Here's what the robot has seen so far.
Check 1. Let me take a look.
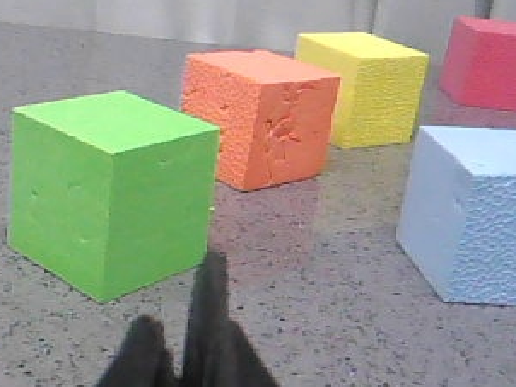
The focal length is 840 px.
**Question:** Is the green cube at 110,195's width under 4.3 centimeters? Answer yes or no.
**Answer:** no

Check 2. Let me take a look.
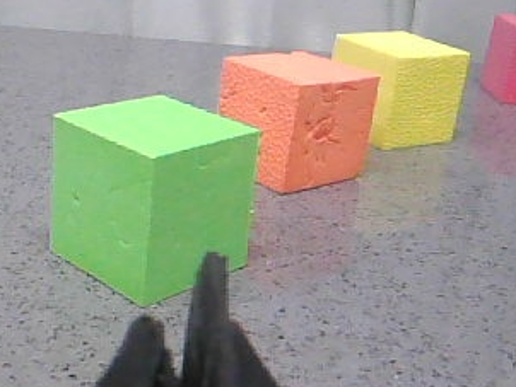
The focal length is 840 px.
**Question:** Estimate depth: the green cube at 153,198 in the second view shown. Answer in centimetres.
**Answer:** About 30.4 centimeters from the camera.

